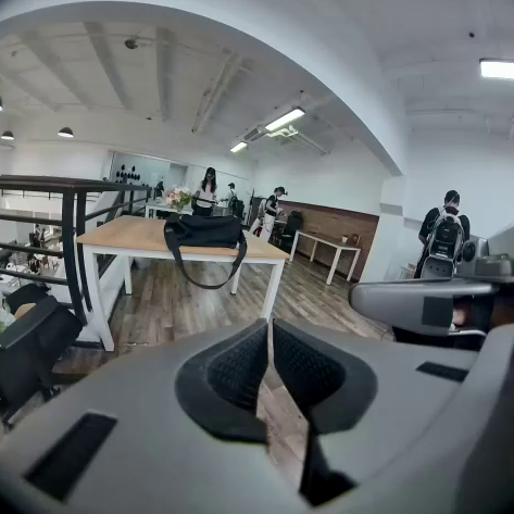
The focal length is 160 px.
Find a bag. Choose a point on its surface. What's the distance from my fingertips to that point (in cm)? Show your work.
Where the fingertips would meet: at (277, 316), depth ~ 11.0 cm
Bag: at (183, 229), depth ~ 75.9 cm
Ahead = object depth - fingertip depth = 75.9 - 11.0 = 64.9 cm
Right of the fingertips ~ -41.8 cm
Down from the fingertips ~ -11.1 cm
Distance = sqrt(ahead**2 + right**2 + down**2) = sqrt(64.9**2 + (-41.8)**2 + (-11.1)**2) = 78.0 cm
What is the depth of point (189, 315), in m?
1.26
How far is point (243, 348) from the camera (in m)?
0.08
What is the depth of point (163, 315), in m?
1.16
